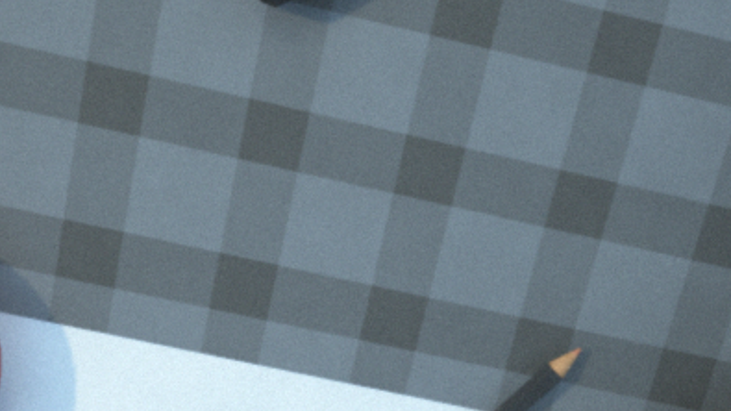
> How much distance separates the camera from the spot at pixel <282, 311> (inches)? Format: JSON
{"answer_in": 11.3}
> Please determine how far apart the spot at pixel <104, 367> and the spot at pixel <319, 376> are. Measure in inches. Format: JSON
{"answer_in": 3.2}
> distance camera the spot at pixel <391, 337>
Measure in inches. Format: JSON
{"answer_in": 11.3}
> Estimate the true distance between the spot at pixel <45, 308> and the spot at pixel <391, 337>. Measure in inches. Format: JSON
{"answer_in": 5.1}
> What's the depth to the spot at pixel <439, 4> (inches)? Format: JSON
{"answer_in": 10.6}
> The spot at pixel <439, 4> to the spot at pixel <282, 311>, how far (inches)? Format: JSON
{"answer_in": 4.9}
